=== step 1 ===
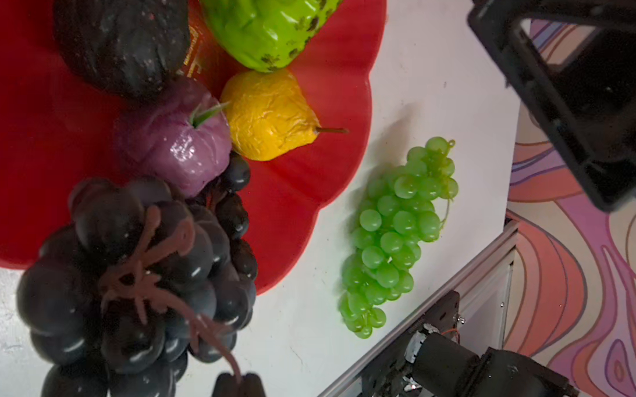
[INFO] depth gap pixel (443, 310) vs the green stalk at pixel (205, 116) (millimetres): 393
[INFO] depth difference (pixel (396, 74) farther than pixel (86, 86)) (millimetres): 202
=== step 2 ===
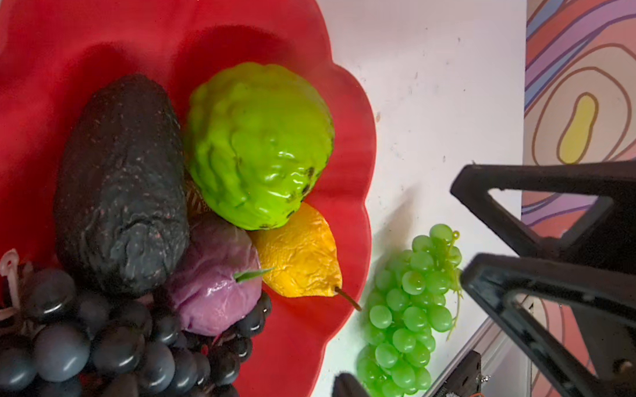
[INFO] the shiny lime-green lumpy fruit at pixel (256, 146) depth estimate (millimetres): 169
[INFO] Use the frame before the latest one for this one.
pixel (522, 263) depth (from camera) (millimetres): 753
